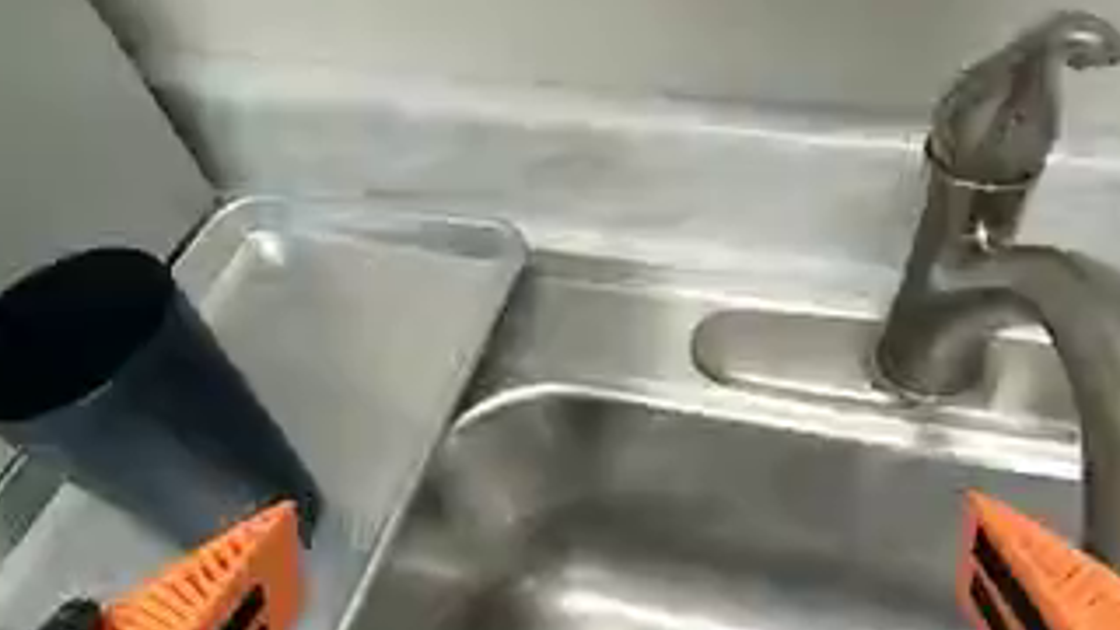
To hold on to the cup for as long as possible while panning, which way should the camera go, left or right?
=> left
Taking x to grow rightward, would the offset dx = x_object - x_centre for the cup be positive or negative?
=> negative
